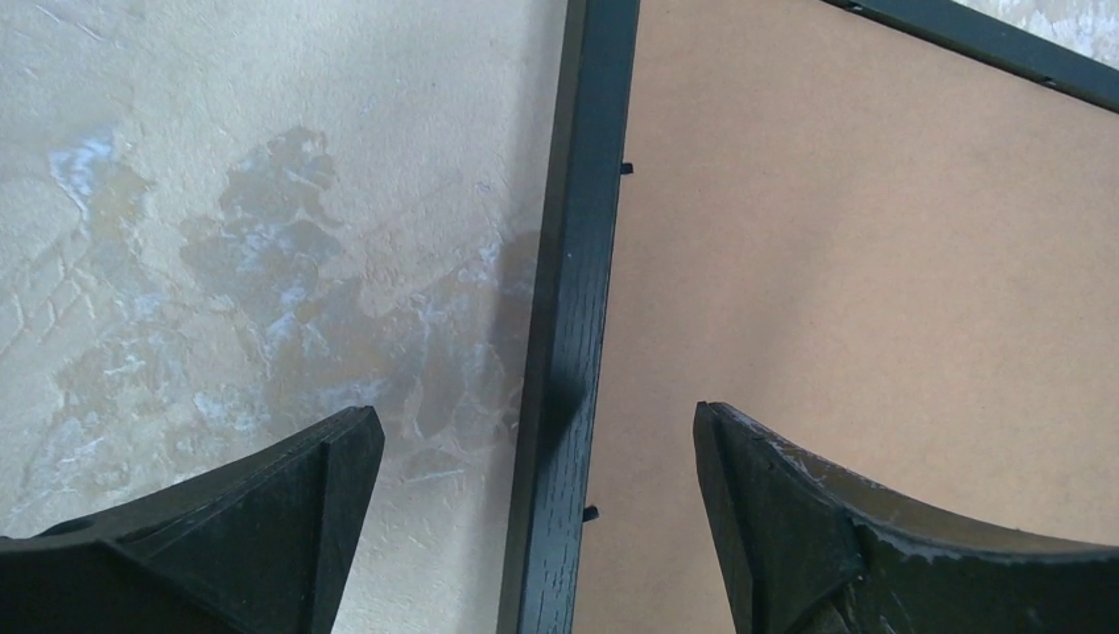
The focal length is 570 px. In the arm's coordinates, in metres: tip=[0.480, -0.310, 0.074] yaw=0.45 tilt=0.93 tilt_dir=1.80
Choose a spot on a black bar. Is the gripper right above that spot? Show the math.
Black bar: pixel (599, 32)
Going straight down, the gripper lands at: (500, 403)
Gap right in the picture ≈ 0.027 m
Gap up in the picture ≈ 0.125 m
Picture right, in the arm's axes = (cos(yaw), sin(yaw)) = (cos(0.45), sin(0.45)) = (0.900, 0.435)
Picture up, in the arm's axes = (-sin(yaw), cos(yaw)) = (-0.435, 0.900)
Move = gap right × picture right + gap up × picture up = 0.027 × (0.900, 0.435) + 0.125 × (-0.435, 0.900) = (-0.030, 0.124) m
Target = tip + move = (0.480, -0.310) + (-0.030, 0.124) = (0.450, -0.186) m
Length of the move = √((-0.030)² + 0.124²) = 0.128 m
Lined up (within 0.02 m)? 0.128 ≥ 0.02, so no
